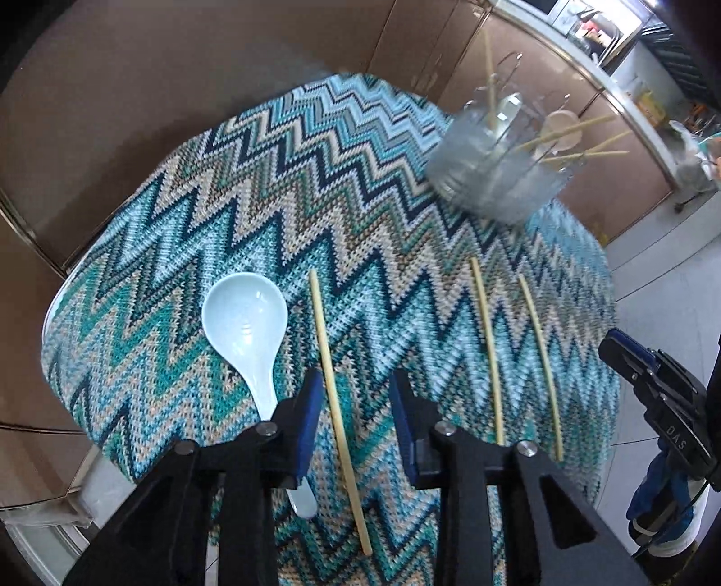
what depth is pixel <145, 137> at
About 0.167 m.
please estimate depth for pixel <449, 288>
About 0.215 m.
Give me the range from the camera to pixel <312, 87>.
About 0.290 m.
